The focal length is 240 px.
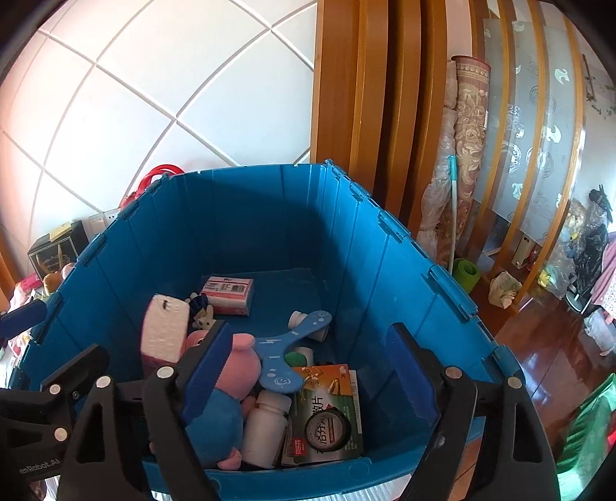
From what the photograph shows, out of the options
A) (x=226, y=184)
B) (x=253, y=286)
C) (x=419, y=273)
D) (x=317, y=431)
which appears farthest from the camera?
(x=253, y=286)

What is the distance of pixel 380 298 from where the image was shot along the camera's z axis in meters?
0.289

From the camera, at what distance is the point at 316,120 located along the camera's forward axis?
0.623 metres

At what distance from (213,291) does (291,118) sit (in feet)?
1.935

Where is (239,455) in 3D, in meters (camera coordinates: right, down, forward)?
(-0.072, 0.207, 0.183)

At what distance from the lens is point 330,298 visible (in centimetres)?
49.2

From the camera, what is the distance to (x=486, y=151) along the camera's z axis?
0.824 metres

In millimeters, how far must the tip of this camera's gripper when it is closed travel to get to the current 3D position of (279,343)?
267

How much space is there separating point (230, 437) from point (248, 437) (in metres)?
0.033

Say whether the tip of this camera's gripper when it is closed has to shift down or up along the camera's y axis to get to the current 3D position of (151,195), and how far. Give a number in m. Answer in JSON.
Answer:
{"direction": "up", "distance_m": 0.162}

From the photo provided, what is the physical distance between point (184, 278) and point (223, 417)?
14.98 inches

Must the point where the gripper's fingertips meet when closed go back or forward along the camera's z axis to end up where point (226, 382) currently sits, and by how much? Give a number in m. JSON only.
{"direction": "forward", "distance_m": 0.102}

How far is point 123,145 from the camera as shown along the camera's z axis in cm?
52.7

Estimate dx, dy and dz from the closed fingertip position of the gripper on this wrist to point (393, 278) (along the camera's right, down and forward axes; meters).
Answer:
(0.098, -0.016, 0.131)

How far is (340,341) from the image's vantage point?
1.404ft

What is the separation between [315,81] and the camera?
0.562 m

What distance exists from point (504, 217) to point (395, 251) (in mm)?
1166

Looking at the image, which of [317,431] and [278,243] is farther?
[278,243]

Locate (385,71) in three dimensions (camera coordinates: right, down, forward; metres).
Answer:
(0.237, -0.576, 0.520)

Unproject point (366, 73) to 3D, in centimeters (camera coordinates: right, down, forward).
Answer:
(17.3, -54.6, 51.8)

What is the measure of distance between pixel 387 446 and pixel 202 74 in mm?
945

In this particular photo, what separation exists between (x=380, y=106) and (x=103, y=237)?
757 mm

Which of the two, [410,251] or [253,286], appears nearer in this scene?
[410,251]

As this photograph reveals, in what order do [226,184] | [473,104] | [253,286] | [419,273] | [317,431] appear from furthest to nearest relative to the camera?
[473,104]
[253,286]
[226,184]
[317,431]
[419,273]

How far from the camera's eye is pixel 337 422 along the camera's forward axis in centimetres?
24.8

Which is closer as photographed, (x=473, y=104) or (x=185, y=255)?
(x=185, y=255)

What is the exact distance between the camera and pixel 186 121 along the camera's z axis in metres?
0.577
